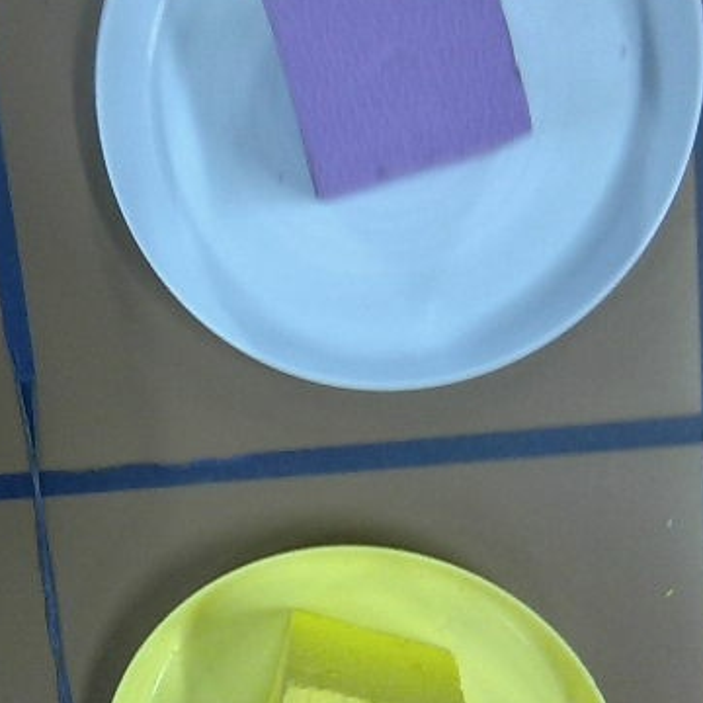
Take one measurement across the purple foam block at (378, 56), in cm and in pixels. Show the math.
Real size ≈ 5.7 cm
Edges: (287, 82), (505, 21)
Apparent size = sqrt((505 - 287)^2 + (82 - 21)^2) = 226 px
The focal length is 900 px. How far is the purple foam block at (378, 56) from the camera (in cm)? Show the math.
Distance from the camera = focal length * real size / apparent size = 900 * 5.7 / 226 = 22.7 cm
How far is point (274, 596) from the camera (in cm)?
32.5
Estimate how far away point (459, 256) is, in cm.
30.4
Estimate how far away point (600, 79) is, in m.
0.29
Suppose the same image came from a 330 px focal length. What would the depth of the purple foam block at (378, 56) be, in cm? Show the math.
Distance from the camera = focal length * real size / apparent size = 330 * 5.7 / 226 = 8.3 cm
